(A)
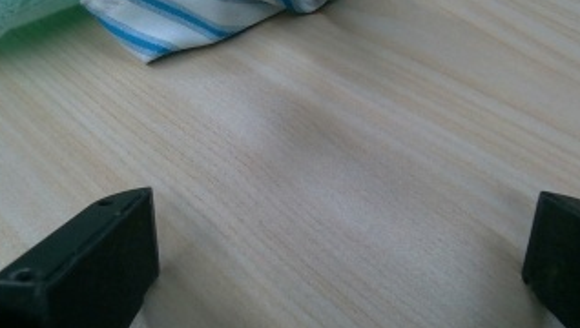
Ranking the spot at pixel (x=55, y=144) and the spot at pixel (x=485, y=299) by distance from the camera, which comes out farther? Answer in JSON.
{"value": "spot at pixel (x=55, y=144)"}
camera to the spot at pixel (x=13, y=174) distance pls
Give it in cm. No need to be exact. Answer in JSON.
{"value_cm": 11}
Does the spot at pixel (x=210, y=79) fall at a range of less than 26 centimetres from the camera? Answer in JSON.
{"value": true}
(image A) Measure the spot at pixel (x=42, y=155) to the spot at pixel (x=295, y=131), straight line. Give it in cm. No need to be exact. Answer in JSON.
{"value_cm": 7}
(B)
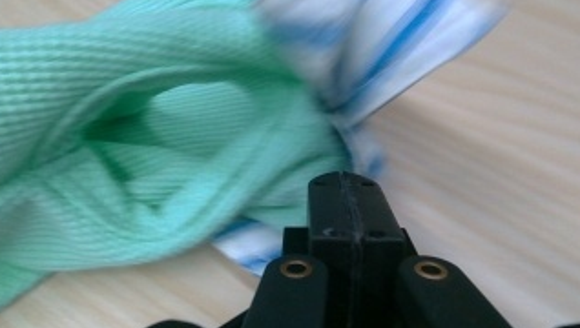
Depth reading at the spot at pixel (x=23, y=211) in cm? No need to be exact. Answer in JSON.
{"value_cm": 10}
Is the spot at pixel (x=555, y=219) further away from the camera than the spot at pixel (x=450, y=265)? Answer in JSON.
{"value": true}
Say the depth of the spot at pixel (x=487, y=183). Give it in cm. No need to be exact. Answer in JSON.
{"value_cm": 14}
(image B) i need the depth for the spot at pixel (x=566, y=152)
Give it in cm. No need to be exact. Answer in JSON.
{"value_cm": 14}
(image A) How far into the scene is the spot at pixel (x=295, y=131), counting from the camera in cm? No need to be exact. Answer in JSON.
{"value_cm": 12}
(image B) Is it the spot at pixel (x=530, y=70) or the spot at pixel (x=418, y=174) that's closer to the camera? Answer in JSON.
{"value": "spot at pixel (x=418, y=174)"}
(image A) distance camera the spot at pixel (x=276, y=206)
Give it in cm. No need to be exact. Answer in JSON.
{"value_cm": 11}
